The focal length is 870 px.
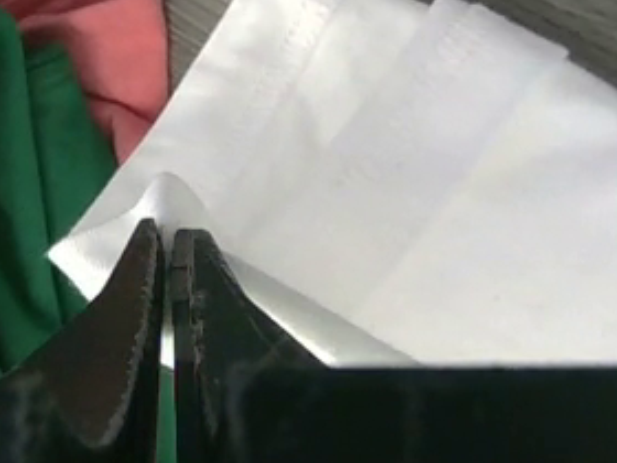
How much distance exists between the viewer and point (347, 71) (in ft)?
0.661

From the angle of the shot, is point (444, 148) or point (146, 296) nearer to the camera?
point (146, 296)

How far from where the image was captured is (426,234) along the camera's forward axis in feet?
0.680

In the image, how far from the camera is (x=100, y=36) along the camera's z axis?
8.91 inches

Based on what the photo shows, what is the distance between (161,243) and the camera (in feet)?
0.493

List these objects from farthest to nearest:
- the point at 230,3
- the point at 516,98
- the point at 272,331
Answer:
the point at 230,3
the point at 516,98
the point at 272,331

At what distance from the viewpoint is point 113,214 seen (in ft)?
0.645

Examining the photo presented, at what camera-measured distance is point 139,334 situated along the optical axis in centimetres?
9.7

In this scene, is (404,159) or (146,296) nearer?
(146,296)

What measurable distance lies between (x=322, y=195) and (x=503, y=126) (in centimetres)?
4.4

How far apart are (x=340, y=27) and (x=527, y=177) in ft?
0.175

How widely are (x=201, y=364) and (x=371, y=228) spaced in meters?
0.124

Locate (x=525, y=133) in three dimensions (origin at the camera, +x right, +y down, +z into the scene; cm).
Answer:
(4.7, -2.2, 19.4)

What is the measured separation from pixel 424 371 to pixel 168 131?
179 mm

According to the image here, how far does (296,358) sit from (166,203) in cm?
9.3

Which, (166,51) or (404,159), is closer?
(404,159)

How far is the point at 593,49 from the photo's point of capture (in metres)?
0.194

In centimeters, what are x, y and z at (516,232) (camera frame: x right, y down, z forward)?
(4.6, 0.0, 20.2)

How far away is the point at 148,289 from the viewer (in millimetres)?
113

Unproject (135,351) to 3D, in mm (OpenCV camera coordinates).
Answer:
(-18, 13, 91)

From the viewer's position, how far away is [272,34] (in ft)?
0.669

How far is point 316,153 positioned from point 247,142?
0.017 m

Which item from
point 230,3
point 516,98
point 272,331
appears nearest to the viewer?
point 272,331
